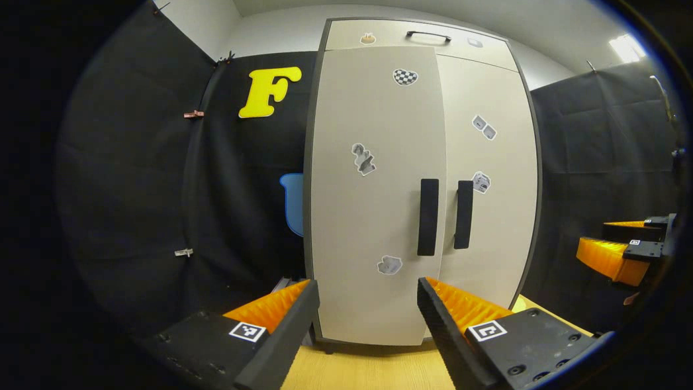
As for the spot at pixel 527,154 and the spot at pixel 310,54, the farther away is the spot at pixel 310,54.
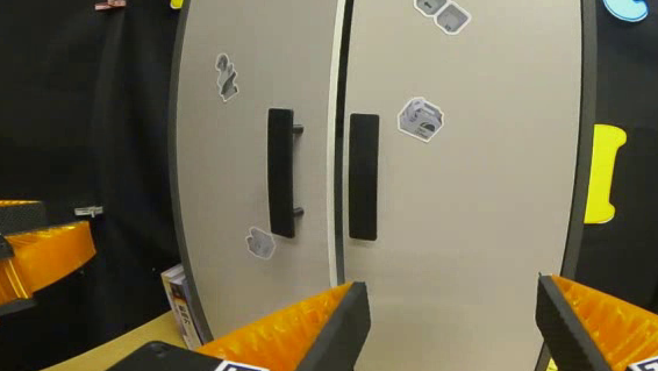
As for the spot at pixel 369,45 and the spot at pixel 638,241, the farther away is the spot at pixel 638,241.
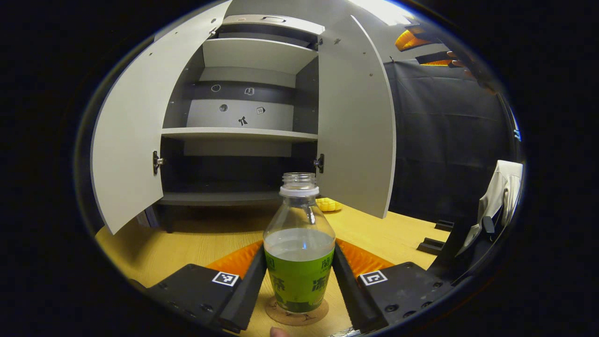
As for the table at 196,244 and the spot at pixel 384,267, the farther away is the table at 196,244.
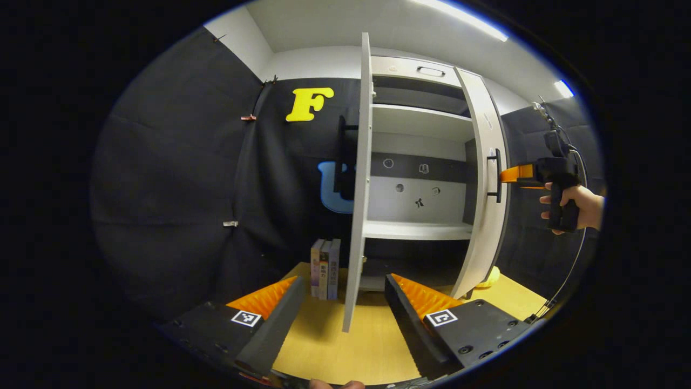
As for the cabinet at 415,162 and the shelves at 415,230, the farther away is the cabinet.
